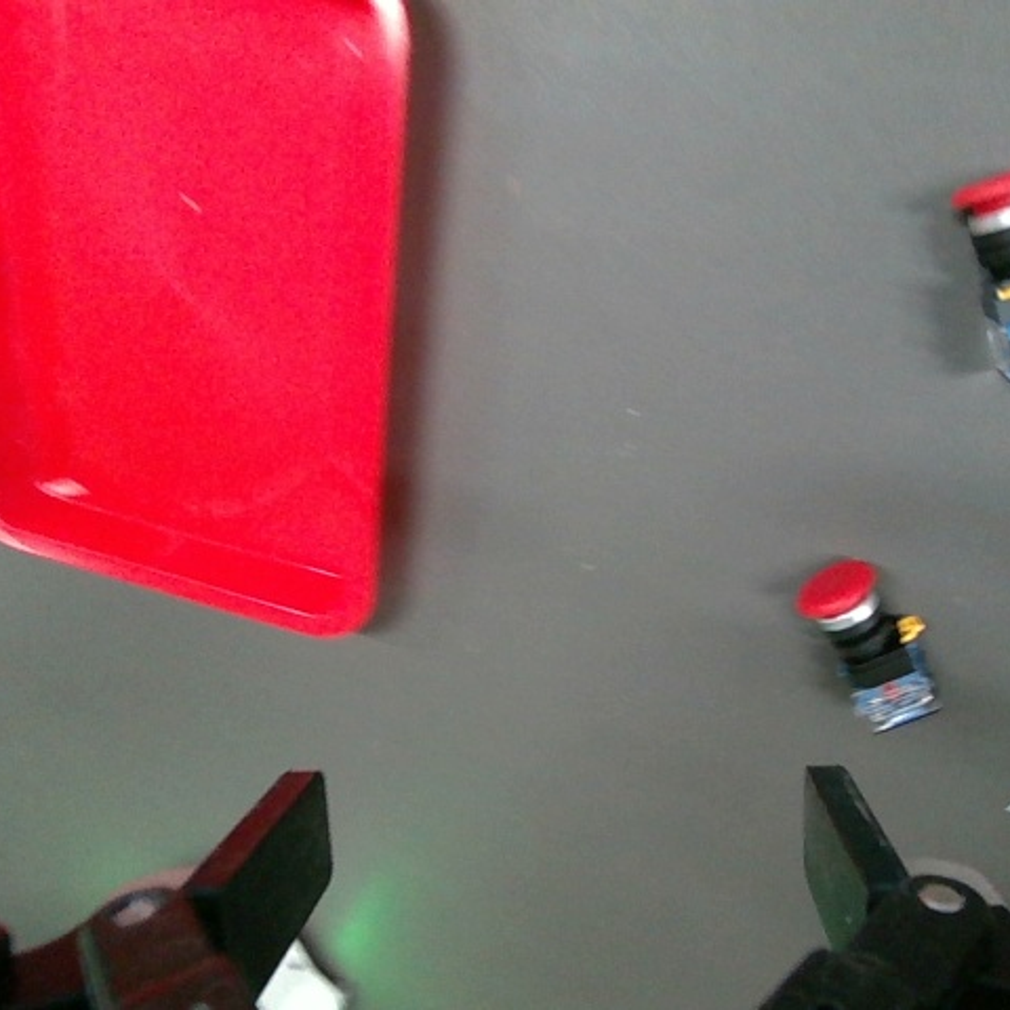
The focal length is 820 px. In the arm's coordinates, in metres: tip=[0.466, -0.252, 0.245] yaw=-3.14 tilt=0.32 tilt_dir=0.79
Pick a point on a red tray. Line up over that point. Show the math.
Red tray: at (173, 297)
Spot straight below the gripper: (717, 486)
Error right in the picture ≈ -0.286 m
Error up in the picture ≈ 0.090 m
Picture right, in the arm's axes = (cos(yaw), sin(yaw)) = (cos(-3.14), sin(-3.14)) = (-1.000, -0.002)
Picture up, in the arm's axes = (-sin(yaw), cos(yaw)) = (0.002, -1.000)
Move = error right * picture right + error up * picture up = -0.286 * (-1.000, -0.002) + 0.090 * (0.002, -1.000) = (0.286, -0.089) m
Target = tip + move = (0.466, -0.252) + (0.286, -0.089) = (0.752, -0.341) m
Distance to move = sqrt(0.286^2 + (-0.089)^2) = 0.300 m
Already lined up (within 0.02 m)? 0.300 >= 0.02, so no
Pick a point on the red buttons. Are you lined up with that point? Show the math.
Red buttons: at (863, 642)
Spot straight below the gripper: (717, 486)
Error right in the picture ≈ 0.071 m
Error up in the picture ≈ -0.062 m
Picture right, in the arm's axes = (cos(yaw), sin(yaw)) = (cos(-3.14), sin(-3.14)) = (-1.000, -0.002)
Picture up, in the arm's axes = (-sin(yaw), cos(yaw)) = (0.002, -1.000)
Move = error right * picture right + error up * picture up = 0.071 * (-1.000, -0.002) + (-0.062) * (0.002, -1.000) = (-0.071, 0.062) m
Target = tip + move = (0.466, -0.252) + (-0.071, 0.062) = (0.395, -0.190) m
Distance to move = sqrt((-0.071)^2 + 0.062^2) = 0.094 m
Lined up (within 0.02 m)? 0.094 >= 0.02, so no
